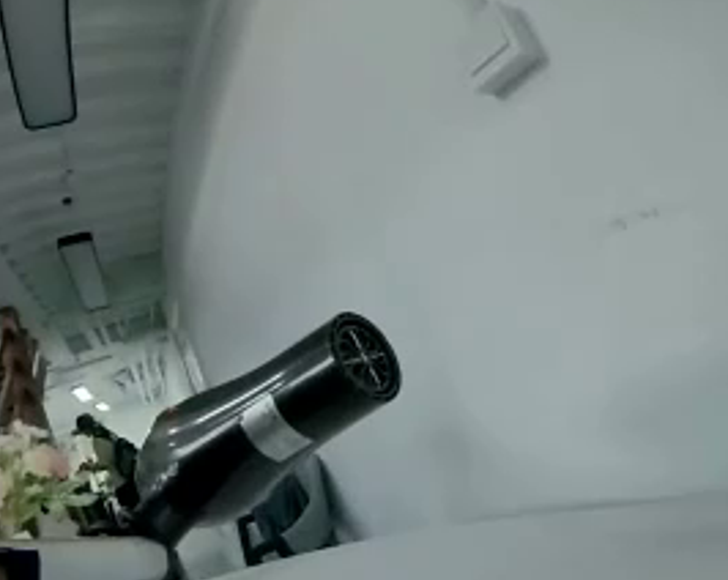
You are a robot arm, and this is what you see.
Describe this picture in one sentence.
A tilted, slightly blurry indoor view shows a black hair dryer with a light band in front of a plain pale wall, with flowers at the left edge and ceiling lights in the background.
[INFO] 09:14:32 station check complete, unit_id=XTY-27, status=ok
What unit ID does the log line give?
The unit ID is XTY-27.
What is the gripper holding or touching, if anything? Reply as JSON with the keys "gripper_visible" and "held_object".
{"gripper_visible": "unclear", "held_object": null}
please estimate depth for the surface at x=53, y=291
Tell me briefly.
Roughly 3.263 metres.
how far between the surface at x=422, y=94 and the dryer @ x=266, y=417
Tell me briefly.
Close to 0.659 metres.
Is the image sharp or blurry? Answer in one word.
Blurry
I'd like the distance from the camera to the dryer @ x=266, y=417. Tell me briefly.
Roughly 0.183 metres.
